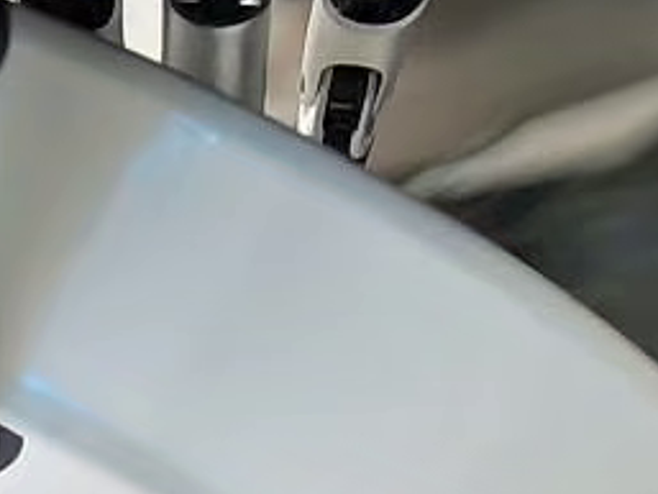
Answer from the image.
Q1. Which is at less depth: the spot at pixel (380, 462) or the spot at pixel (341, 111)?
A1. The spot at pixel (380, 462).

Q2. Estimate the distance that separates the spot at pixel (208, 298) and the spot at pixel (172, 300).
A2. 0.5 centimetres.

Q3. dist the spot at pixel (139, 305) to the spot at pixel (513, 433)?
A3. 5.1 centimetres.

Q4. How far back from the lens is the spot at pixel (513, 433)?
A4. 11.3 centimetres.

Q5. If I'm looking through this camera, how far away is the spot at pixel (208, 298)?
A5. 10.0 centimetres.

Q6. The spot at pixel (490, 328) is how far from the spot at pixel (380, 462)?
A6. 2.6 centimetres.

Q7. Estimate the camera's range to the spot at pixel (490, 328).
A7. 10.4 centimetres.

